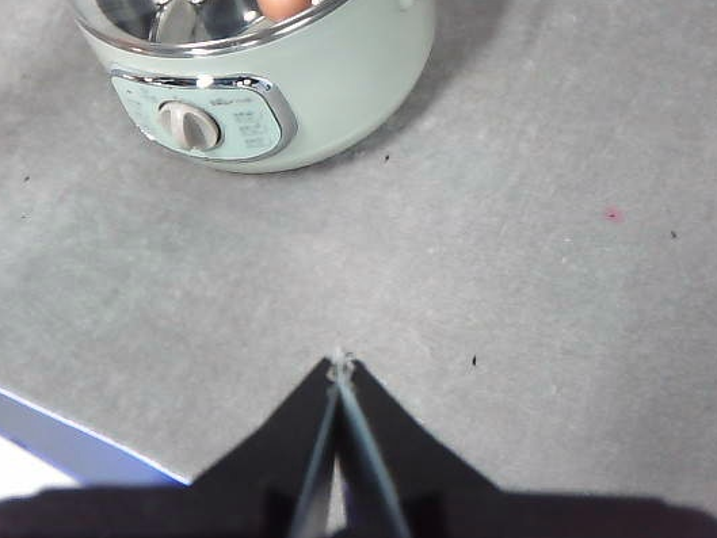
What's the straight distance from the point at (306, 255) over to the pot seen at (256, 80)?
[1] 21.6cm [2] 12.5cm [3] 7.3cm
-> [2] 12.5cm
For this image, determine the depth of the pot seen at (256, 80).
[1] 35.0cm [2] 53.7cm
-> [1] 35.0cm
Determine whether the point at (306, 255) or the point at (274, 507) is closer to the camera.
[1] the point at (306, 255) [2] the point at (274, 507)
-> [2] the point at (274, 507)
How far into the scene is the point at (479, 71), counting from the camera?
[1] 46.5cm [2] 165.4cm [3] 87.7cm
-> [1] 46.5cm
